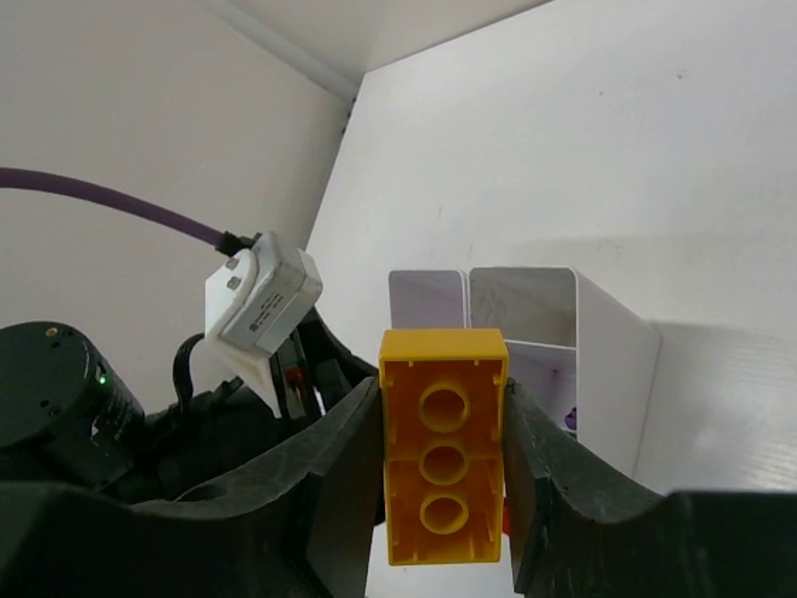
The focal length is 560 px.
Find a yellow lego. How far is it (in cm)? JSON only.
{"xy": [442, 374], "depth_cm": 13.6}
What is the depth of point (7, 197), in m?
0.680
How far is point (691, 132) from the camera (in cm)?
47.1
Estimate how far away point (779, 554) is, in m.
0.031
